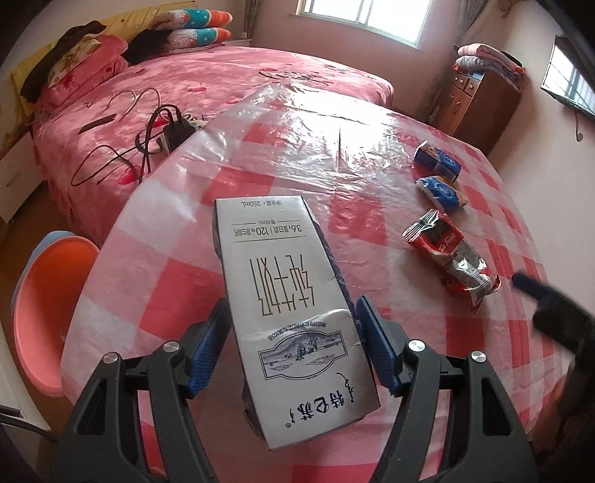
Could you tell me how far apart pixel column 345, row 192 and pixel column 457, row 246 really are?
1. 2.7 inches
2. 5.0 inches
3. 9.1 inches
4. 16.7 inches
2

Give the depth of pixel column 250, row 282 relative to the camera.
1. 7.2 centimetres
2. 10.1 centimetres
2

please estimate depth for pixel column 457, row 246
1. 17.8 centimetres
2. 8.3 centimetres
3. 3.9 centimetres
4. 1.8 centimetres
1

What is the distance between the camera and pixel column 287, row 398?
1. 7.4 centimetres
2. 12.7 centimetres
1

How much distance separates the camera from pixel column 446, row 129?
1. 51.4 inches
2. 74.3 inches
1

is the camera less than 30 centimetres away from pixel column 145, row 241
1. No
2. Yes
2

